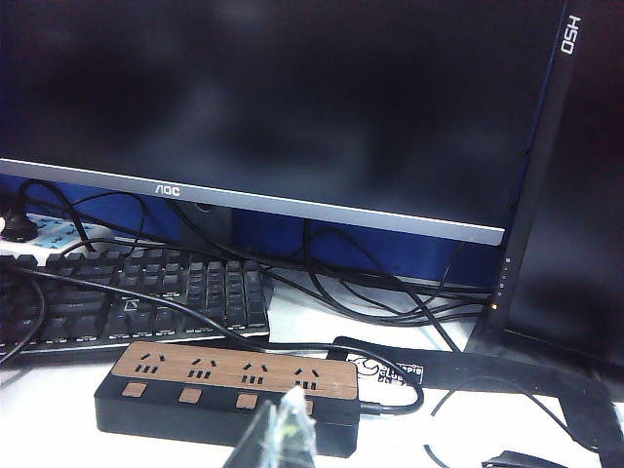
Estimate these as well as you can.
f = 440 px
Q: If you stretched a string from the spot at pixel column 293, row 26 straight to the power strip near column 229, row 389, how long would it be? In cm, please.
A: about 29.6cm
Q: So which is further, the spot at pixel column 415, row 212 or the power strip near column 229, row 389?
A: the spot at pixel column 415, row 212
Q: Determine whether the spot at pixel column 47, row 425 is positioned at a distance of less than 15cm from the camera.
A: no
